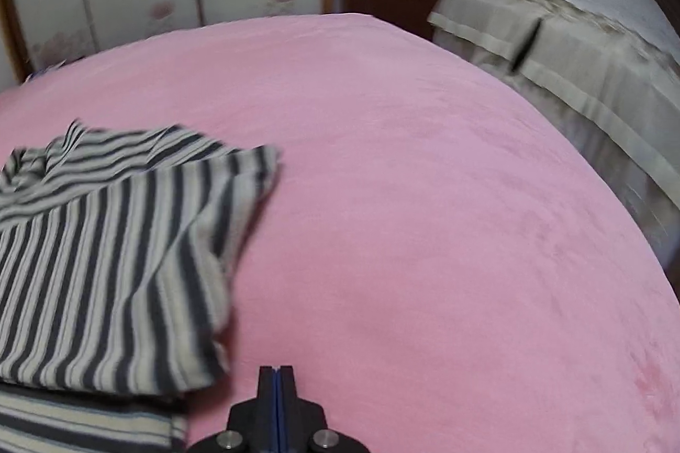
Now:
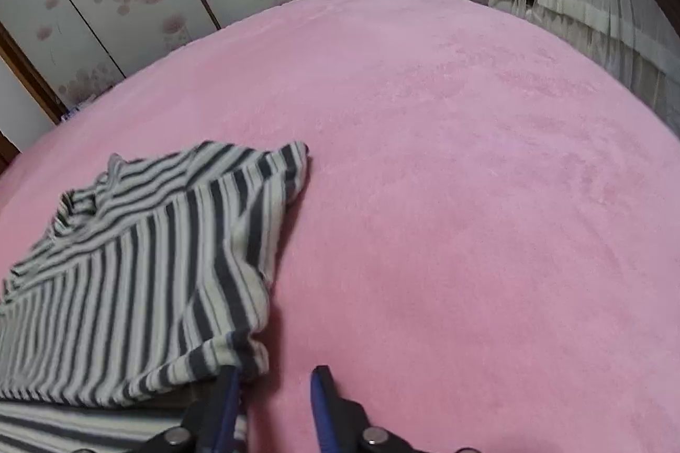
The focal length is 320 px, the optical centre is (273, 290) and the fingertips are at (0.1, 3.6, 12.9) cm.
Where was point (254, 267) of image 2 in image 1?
[218, 261]
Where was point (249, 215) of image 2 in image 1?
[218, 207]
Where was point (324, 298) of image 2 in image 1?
[284, 300]
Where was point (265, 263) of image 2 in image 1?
[229, 259]
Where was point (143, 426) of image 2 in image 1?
[67, 413]
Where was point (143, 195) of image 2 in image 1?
[98, 167]
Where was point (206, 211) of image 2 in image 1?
[165, 194]
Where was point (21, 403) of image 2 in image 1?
out of view
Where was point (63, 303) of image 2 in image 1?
out of view
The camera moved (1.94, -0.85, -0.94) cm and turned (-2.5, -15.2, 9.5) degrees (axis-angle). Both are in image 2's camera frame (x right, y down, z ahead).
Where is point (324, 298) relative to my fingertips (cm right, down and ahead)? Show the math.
Match in image 1: (284, 300)
Lens distortion: small
Corrected for the turn = (284, 300) rotated by (2.5, 15.2, -9.5) degrees = (372, 277)
Shift in x = 372 − 324 = 48 px
Pixels from centre = 372 − 273 = 99 px
Depth = (focal length × move right − pixels from centre × move ahead) / shift = (320 × 1.94 − 99 × (-0.94)) / 48 = (620.8 − (-93.06)) / 48 = 713.86 / 48 = 14.9 cm
Right of the camera = (x − centre x) × depth / focal length = (324 − 273) × 14.9 / 320 = 2.4 cm
Down from the camera = (y − centre y) × depth / focal length = (298 − 290) × 14.9 / 320 = 0.4 cm
Offset = (right, down, depth) − fingertips = (2.4, 0.4, 14.9) − (0.1, 3.6, 12.9) = (2.3, -3.2, 2.0) cm
Between the fingers? no
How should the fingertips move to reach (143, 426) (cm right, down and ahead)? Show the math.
Match in image 1: (67, 413)
Lens distortion: too large to triangulate
Depth ≈ 15.0 cm
Right of the camera ≈ -7.0 cm
Down from the camera ≈ 7.3 cm
Offset = (right, down, depth) − fingertips = (-7.0, 7.3, 15.0) − (0.1, 3.6, 12.9) = (-7.1, 3.7, 2.1) cm
Between the fingers? no
